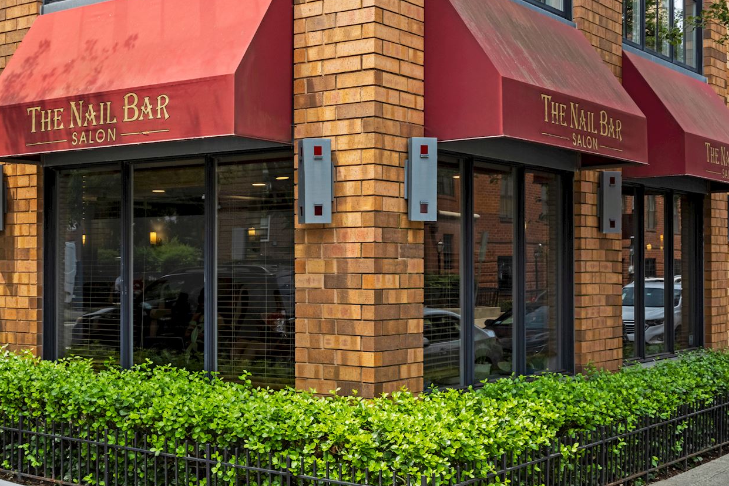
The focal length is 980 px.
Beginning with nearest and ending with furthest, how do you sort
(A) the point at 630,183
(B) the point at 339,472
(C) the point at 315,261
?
1. (B) the point at 339,472
2. (C) the point at 315,261
3. (A) the point at 630,183

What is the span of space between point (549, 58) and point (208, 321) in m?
3.81

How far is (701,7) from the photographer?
13.7m

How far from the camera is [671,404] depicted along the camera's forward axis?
355 inches

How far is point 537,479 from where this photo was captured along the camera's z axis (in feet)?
23.2

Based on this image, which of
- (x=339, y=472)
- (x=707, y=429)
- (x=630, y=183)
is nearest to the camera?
(x=339, y=472)

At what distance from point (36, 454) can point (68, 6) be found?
4.36 m

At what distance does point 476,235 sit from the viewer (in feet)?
29.8

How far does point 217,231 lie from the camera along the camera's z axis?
865cm

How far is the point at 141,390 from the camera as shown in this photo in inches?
300

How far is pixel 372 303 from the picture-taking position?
7443 mm

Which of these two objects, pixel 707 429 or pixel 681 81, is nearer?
pixel 707 429

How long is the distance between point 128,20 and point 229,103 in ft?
6.26

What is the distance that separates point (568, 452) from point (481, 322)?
211 centimetres

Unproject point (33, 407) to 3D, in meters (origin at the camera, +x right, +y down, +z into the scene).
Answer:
(-2.73, 1.36, 7.91)

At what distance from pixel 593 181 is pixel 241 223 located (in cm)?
405

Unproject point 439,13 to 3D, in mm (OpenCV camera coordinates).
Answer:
(597, -1855, 8084)

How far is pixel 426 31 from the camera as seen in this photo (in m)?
8.15

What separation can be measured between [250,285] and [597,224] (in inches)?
160

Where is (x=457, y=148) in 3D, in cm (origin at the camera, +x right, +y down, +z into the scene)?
(79, -81, 850)

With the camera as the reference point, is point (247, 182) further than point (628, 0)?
No

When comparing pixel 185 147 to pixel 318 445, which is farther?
pixel 185 147

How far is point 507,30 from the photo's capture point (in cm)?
853
